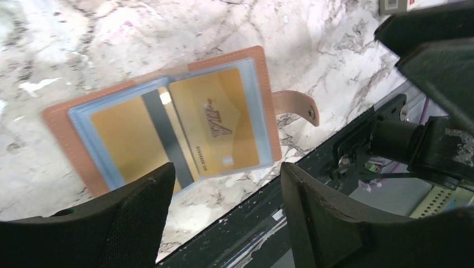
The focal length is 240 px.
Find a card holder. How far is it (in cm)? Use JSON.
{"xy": [78, 120], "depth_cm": 15.1}
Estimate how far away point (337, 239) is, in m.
0.07
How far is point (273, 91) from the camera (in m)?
0.25
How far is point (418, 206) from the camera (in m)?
0.64
